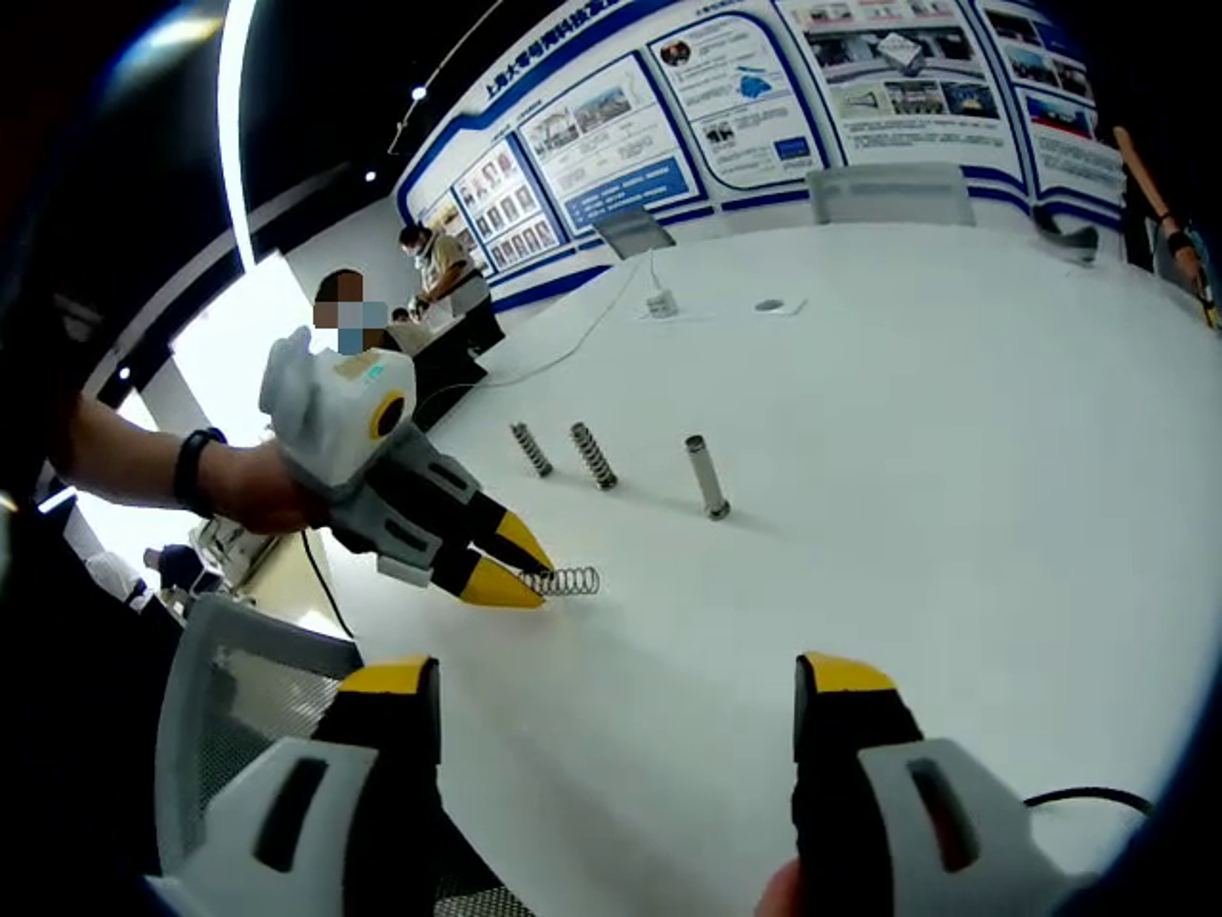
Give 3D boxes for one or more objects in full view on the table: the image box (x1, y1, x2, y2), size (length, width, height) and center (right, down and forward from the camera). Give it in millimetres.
metal cylinder: [685, 436, 729, 520], [16, 11, 54], [58, 13, 232] mm

